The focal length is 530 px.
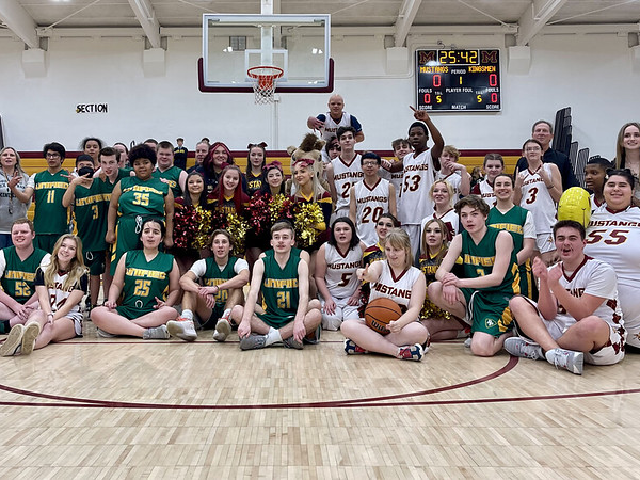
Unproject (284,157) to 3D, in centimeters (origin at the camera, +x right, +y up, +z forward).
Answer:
(-92, 210, 1339)

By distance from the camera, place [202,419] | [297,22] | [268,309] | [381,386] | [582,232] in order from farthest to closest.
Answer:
[297,22] > [268,309] > [582,232] > [381,386] > [202,419]

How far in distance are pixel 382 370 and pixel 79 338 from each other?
2840 mm

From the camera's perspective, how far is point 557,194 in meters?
5.30

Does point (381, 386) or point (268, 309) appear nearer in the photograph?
point (381, 386)

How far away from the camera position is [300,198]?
572 cm

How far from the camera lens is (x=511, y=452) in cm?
216

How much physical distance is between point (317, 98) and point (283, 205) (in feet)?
28.5

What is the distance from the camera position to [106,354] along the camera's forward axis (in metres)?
4.01

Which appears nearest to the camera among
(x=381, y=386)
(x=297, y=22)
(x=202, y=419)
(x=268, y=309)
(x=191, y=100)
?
(x=202, y=419)

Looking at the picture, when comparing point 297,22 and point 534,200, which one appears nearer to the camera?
point 534,200

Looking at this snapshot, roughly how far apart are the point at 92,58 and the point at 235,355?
12.1 m

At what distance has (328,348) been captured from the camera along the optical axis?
441cm

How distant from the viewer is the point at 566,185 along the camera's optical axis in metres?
5.65

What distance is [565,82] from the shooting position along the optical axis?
1378 cm

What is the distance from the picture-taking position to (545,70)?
13.8 meters

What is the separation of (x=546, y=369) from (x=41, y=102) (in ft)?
45.1

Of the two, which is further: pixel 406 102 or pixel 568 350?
pixel 406 102

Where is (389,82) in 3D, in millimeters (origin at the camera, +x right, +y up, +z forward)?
(1786, 4047, 13668)

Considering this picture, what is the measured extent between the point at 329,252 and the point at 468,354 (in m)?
1.74

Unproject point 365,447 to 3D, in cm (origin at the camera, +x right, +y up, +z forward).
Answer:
(19, -86, 220)

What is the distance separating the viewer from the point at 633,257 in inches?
155

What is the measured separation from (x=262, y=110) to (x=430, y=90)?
4.29 meters
